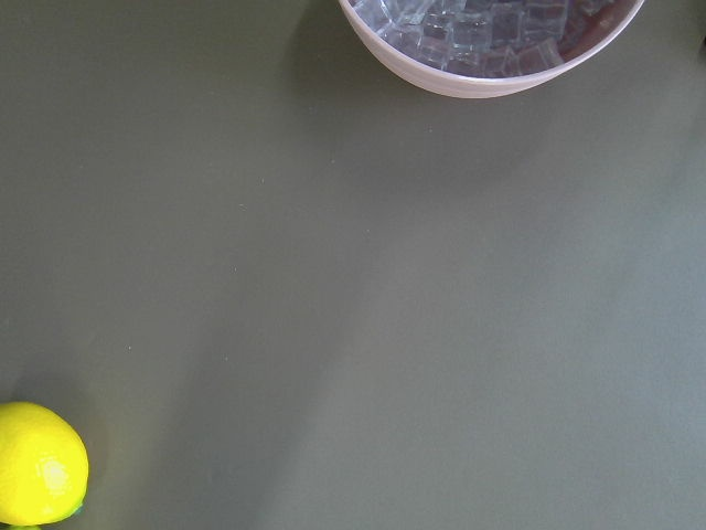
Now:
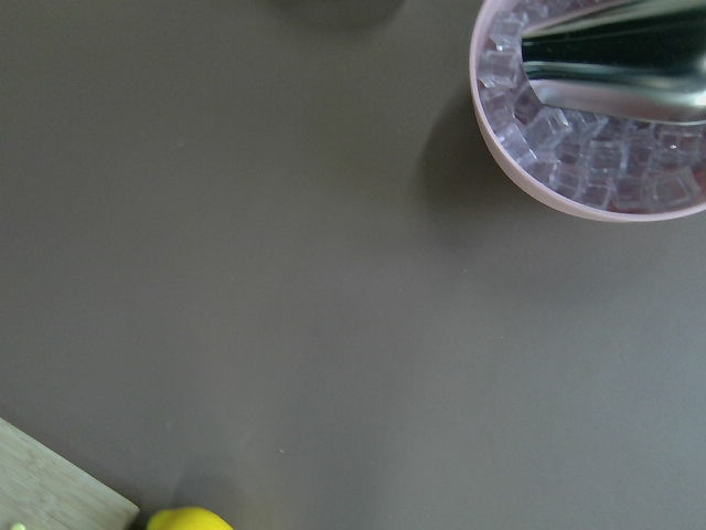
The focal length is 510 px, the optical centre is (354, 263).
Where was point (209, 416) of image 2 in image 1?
[52, 310]
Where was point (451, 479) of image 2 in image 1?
[308, 376]
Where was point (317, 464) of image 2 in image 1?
[167, 360]
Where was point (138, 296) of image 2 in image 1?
out of view
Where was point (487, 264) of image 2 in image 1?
[356, 154]
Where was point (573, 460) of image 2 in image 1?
[432, 357]
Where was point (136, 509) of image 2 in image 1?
out of view
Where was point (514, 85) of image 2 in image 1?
out of view
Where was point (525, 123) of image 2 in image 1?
out of view
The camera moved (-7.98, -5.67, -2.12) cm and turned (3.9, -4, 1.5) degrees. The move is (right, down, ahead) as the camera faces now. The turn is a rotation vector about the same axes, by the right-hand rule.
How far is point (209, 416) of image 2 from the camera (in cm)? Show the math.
Match in image 1: (52, 310)
Lens distortion: small
Corrected for the turn = (52, 310) rotated by (-3.9, 4, -1.5) degrees = (98, 350)
Parallax in x = 98 - 209 = -111 px
Pixels from centre = 98 - 354 = -256 px
Depth = (focal length × move right - pixels from centre × move ahead) / parallax = (510 × (-7.98) - (-256) × (-2.12)) / (-111) = (-4069.8 - 542.72) / (-111) = -4612.52 / (-111) = 41.6 cm
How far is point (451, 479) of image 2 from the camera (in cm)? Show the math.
Match in image 1: (308, 376)
Lens distortion: small
Corrected for the turn = (308, 376) rotated by (-3.9, 4, -1.5) degrees = (347, 413)
Parallax in x = 347 - 451 = -104 px
Pixels from centre = 347 - 354 = -7 px
Depth = (focal length × move right - pixels from centre × move ahead) / parallax = (510 × (-7.98) - (-7) × (-2.12)) / (-104) = (-4069.8 - 14.84) / (-104) = -4084.64 / (-104) = 39.3 cm
